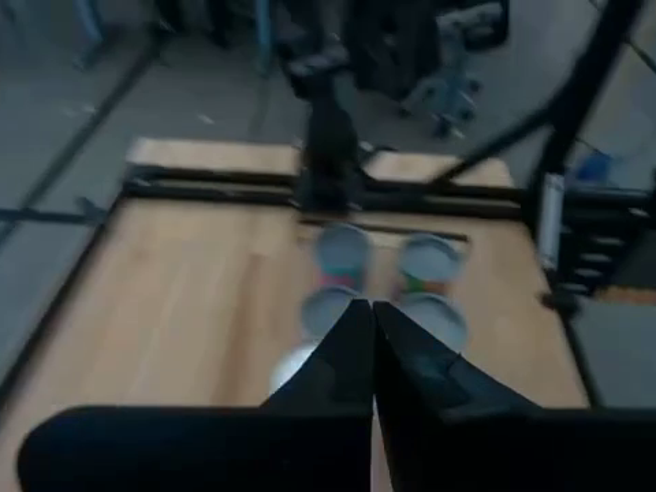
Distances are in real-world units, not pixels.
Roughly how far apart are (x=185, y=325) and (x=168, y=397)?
0.108 meters

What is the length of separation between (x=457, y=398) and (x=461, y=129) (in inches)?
111.12

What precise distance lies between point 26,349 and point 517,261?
2.443ft

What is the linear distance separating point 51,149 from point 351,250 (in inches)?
106.03

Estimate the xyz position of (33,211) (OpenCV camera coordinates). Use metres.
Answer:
(-1.433, -0.169, 2.173)

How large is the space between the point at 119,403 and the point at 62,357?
11.7 cm

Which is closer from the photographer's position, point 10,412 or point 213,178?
point 10,412

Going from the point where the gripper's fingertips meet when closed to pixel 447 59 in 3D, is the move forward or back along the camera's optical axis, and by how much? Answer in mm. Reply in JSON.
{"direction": "forward", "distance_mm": 255}

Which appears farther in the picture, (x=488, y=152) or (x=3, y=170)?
(x=3, y=170)

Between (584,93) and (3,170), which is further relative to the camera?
(3,170)

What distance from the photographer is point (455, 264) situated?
0.450m

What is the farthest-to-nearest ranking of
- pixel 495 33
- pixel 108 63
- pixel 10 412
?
pixel 108 63 > pixel 10 412 > pixel 495 33

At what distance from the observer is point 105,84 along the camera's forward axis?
10.151ft

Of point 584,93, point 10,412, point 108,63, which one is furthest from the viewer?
point 108,63

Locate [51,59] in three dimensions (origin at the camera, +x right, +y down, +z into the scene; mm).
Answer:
(-2055, -1387, 3318)

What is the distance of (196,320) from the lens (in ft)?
2.106

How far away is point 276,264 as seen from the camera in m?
0.723

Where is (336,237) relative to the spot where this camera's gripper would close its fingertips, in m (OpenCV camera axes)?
(-0.003, -0.030, 0.367)

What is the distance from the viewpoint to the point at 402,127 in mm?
2670

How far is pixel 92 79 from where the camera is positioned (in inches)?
123.31

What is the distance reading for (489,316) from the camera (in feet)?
2.155

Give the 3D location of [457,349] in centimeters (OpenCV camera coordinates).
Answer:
(11.5, 9.2, 39.1)

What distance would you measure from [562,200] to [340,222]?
0.408 meters

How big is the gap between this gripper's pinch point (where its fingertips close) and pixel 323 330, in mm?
296

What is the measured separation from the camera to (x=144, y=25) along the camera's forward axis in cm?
379.9

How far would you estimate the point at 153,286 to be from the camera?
685 mm

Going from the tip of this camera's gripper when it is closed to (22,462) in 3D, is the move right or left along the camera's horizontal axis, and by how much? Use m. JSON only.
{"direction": "left", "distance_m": 0.037}
